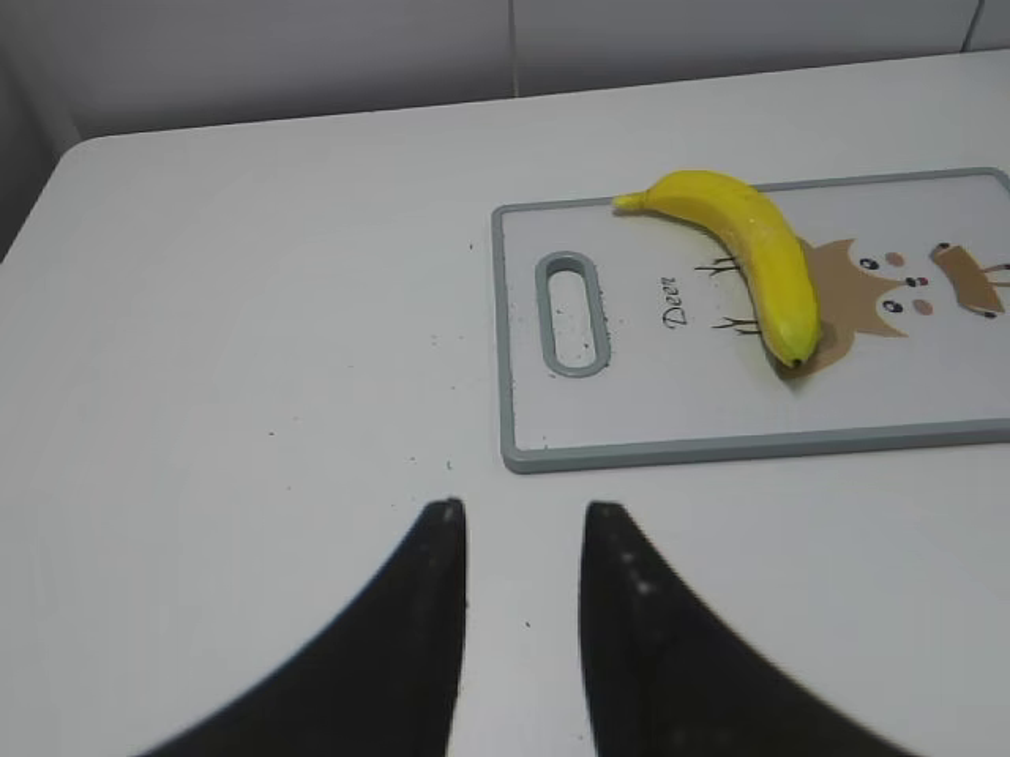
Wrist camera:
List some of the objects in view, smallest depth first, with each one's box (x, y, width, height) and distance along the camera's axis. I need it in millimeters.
1. yellow banana: [614, 170, 207, 197], 458 mm
2. gray cutting board: [492, 169, 518, 304], 459 mm

